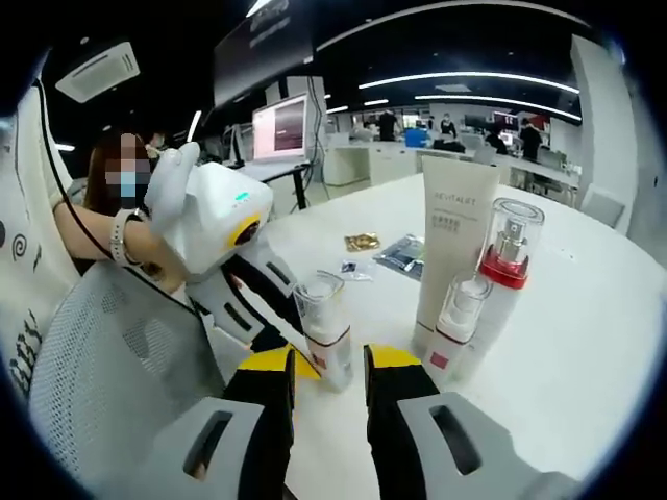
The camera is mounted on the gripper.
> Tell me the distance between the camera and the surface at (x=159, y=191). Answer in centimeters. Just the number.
8.9
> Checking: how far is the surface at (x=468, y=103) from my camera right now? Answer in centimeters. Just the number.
341.1
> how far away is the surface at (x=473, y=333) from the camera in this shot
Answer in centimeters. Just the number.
12.2
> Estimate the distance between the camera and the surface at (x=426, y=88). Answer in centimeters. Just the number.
374.8
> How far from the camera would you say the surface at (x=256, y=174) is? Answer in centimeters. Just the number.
64.4
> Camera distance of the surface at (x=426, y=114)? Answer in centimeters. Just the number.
416.0
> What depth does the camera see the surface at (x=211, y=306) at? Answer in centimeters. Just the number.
14.1
